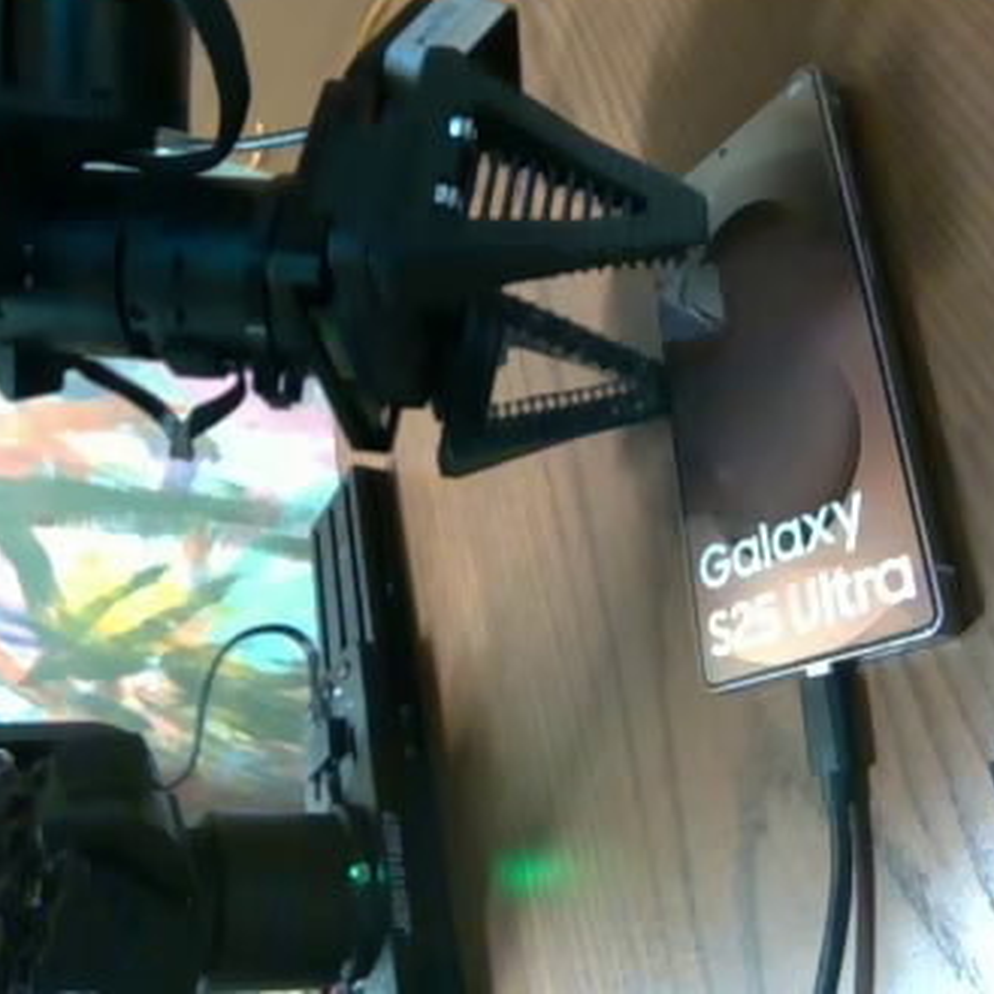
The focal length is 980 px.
**Lateral offset, tool tip to the phone at column 820, row 566?
A) right by 8 centimeters B) left by 8 centimeters**
A

**After a 6.8 centimeters push forward along its pointing axis, is the end effector still shy of the phone at column 820, row 566?
A) No B) Yes**
B

